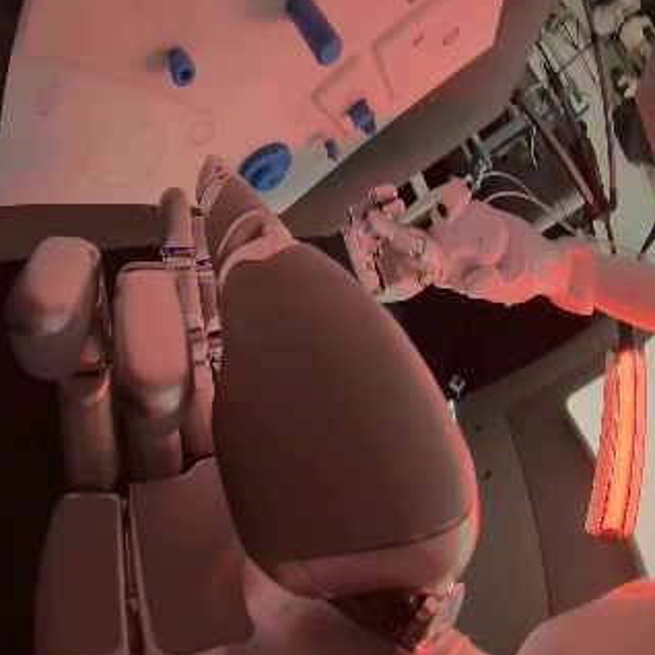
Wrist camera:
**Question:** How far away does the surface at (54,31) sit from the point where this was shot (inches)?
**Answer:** That's 2.0 in.

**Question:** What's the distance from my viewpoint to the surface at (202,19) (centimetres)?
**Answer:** Around 9.8 cm.

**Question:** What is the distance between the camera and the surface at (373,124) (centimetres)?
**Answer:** It's roughly 28.4 cm from the lens.

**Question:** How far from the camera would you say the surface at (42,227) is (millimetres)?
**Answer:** 141 mm.

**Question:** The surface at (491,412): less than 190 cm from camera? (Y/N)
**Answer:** N

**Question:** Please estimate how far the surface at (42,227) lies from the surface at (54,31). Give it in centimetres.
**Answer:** Somewhere around 15.5 cm.

